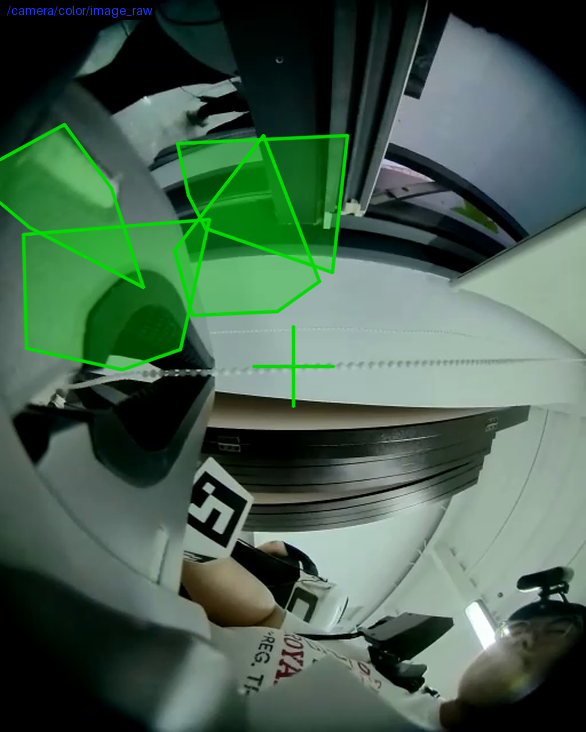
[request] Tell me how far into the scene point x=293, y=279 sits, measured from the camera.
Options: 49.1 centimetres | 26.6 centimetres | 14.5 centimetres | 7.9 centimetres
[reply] 26.6 centimetres
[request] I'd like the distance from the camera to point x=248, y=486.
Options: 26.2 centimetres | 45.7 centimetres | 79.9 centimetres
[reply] 45.7 centimetres
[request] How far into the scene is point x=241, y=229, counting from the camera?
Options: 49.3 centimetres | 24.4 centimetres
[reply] 24.4 centimetres
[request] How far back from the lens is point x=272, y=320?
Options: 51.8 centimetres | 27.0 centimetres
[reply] 27.0 centimetres
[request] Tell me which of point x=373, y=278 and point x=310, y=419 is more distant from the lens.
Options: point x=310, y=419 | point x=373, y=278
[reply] point x=310, y=419
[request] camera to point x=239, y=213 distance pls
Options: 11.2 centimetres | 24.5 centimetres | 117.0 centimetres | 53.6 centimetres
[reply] 24.5 centimetres
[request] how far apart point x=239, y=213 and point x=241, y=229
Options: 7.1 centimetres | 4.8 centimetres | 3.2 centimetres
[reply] 4.8 centimetres
